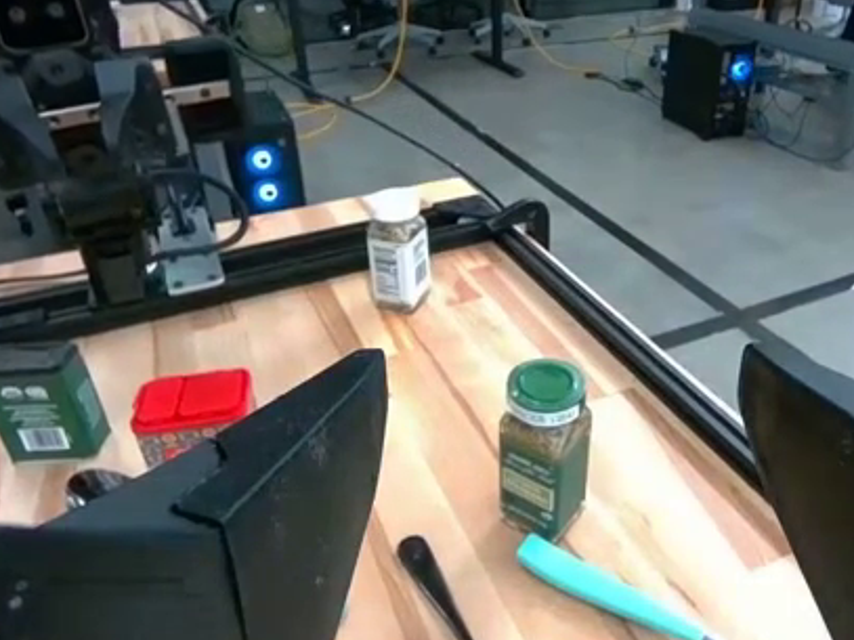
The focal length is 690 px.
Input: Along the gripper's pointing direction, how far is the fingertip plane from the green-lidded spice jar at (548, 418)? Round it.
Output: 9 inches
